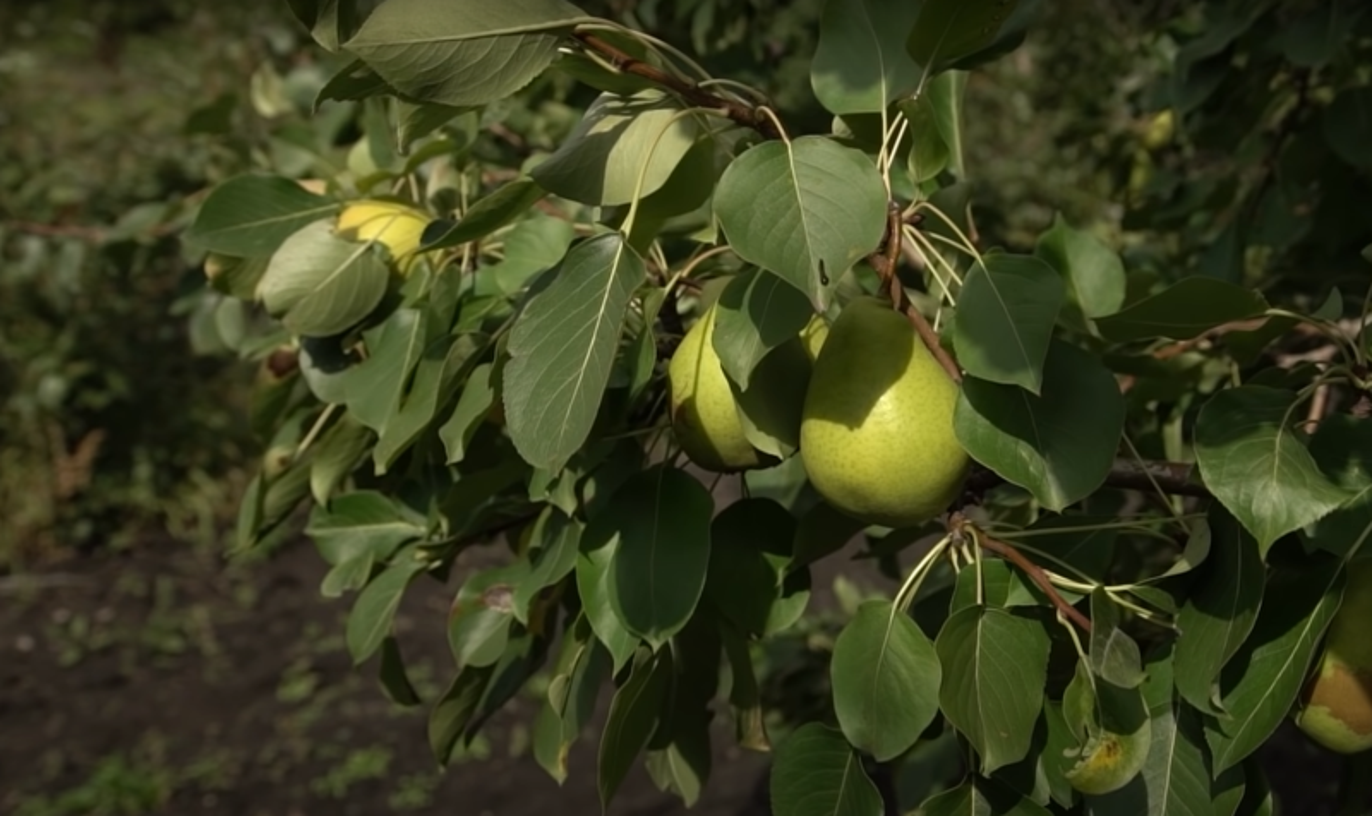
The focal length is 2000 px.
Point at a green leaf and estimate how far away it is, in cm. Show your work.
Pixel: (568, 350)
Edges: (529, 462), (611, 234)
Size in the image = √((611 - 529)² + (462 - 234)²) = 242 px
Actual size ≈ 8.6 cm
Depth = focal length × actual size / size in the image = 2000 × 8.6 / 242 = 71.1 cm
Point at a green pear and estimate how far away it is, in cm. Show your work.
Pixel: (880, 420)
Edges: (858, 299), (901, 525)
Size in the image = √((901 - 858)² + (525 - 299)²) = 230 px
Actual size ≈ 8.4 cm
Depth = focal length × actual size / size in the image = 2000 × 8.4 / 230 = 73.0 cm
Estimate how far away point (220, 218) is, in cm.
93.7
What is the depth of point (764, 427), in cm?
74.6
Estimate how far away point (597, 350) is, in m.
0.699
